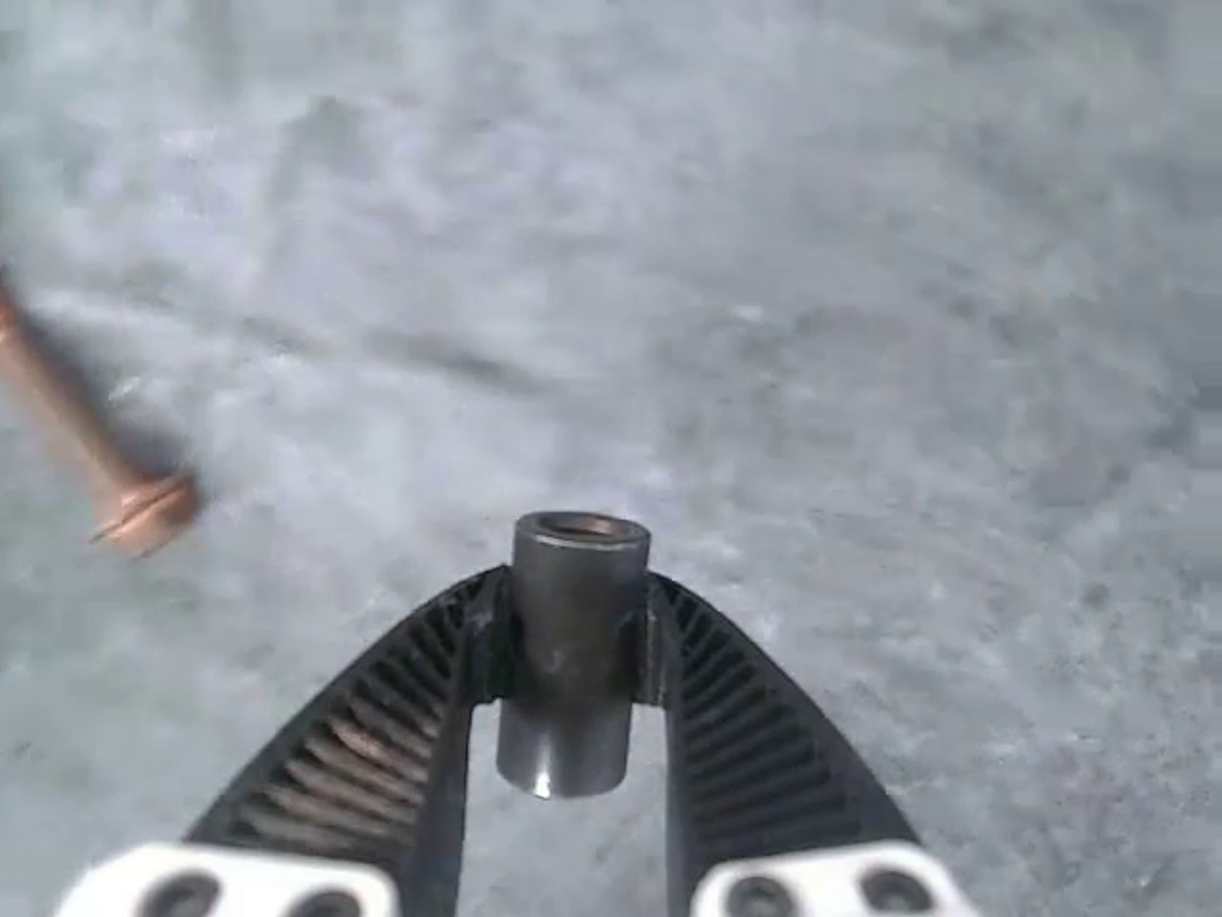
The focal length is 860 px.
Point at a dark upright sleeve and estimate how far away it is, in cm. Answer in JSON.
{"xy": [568, 660], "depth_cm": 11.7}
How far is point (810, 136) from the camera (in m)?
0.150
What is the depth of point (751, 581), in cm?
17.9
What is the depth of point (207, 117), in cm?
15.4
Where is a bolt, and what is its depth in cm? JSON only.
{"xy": [79, 436], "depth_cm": 17.4}
